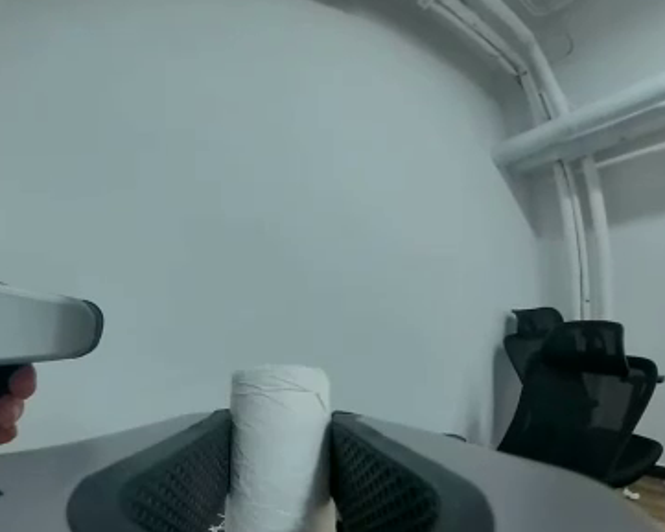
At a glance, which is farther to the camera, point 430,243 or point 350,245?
point 430,243

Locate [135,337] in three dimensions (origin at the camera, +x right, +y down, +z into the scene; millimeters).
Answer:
(-545, 204, 639)

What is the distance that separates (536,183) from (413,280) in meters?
1.66

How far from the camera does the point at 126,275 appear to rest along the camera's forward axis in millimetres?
645

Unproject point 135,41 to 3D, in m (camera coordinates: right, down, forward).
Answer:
(-0.671, -0.829, 0.676)

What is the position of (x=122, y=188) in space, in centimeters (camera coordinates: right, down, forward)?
(-60.8, -23.5, 65.5)

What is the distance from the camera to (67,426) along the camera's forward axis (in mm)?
492

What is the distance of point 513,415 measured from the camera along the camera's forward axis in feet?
5.53

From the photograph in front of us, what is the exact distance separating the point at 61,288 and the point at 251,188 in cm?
65.6

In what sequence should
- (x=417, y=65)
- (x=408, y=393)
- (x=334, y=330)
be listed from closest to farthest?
(x=334, y=330) → (x=408, y=393) → (x=417, y=65)

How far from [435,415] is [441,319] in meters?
0.47

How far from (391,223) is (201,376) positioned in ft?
3.05

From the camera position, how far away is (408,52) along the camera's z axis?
1.43 meters

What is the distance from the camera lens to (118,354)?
60.7 centimetres

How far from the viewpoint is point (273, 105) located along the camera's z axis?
3.072 ft

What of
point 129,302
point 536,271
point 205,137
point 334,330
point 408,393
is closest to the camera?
point 129,302

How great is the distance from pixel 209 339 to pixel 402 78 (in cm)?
157.6

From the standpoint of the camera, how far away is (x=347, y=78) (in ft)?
3.76

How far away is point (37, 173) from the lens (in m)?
0.52

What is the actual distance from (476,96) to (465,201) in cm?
96.4

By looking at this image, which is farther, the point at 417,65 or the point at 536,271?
the point at 536,271

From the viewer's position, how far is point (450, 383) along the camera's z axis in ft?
4.33
